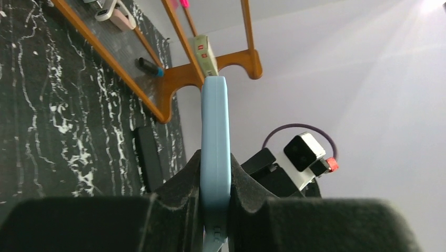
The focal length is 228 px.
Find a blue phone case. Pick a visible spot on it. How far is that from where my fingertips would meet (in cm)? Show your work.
Where the fingertips would meet: pixel (214, 155), depth: about 14.9 cm
Blue phone case: pixel (215, 121), depth: about 10.7 cm
Ahead = object depth - fingertip depth = 10.7 - 14.9 = -4.2 cm
Right of the fingertips: about 0.1 cm
Down from the fingertips: about -2.1 cm
Total distance = sqrt(ahead^2 + right^2 + down^2) = sqrt((-4.2)^2 + 0.1^2 + (-2.1)^2) = 4.7 cm
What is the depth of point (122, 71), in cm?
44.9
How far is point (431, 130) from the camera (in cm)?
73.4
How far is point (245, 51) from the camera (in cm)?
64.1
